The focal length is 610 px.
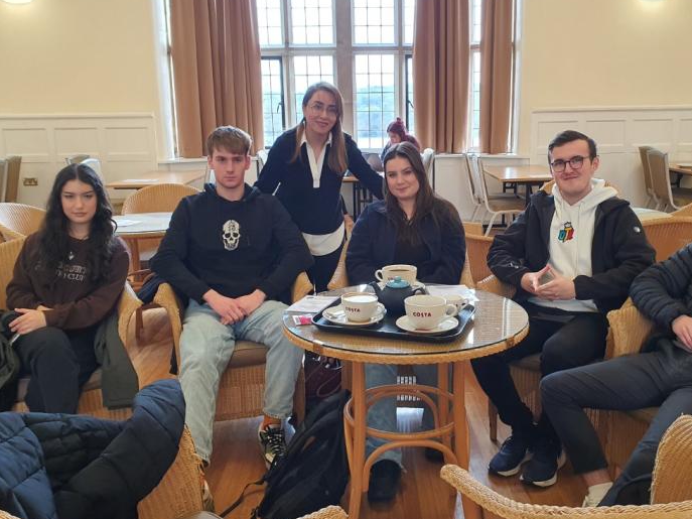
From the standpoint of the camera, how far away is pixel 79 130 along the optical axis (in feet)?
19.8

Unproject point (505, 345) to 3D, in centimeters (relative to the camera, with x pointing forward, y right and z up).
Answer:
(148, 39, -21)

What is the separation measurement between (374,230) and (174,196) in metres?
1.92

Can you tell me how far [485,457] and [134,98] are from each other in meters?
5.06

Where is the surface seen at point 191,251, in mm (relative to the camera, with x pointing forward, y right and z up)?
(2327, -570, 30)

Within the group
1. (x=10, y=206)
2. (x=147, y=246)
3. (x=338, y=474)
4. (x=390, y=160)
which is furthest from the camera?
(x=147, y=246)

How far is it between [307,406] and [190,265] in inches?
27.9

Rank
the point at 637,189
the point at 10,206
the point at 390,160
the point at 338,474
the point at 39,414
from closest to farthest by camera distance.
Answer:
the point at 39,414
the point at 338,474
the point at 390,160
the point at 10,206
the point at 637,189

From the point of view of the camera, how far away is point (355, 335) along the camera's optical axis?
1.54 m

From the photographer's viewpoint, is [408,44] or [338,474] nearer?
[338,474]

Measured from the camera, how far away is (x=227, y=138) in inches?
88.4

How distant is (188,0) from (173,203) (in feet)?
9.67

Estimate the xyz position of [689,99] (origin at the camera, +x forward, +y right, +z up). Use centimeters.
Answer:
(583, 338, 158)

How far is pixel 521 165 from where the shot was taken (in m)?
6.04

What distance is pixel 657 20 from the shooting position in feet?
18.7

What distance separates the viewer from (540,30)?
5767mm

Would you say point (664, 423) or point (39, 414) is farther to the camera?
point (664, 423)

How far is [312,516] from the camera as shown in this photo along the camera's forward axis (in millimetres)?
805

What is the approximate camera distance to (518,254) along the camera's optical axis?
2240 millimetres

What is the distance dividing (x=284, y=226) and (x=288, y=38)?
15.2 ft

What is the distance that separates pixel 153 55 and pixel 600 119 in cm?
432

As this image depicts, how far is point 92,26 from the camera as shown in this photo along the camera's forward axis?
5.85 m

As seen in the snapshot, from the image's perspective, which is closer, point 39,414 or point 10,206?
point 39,414
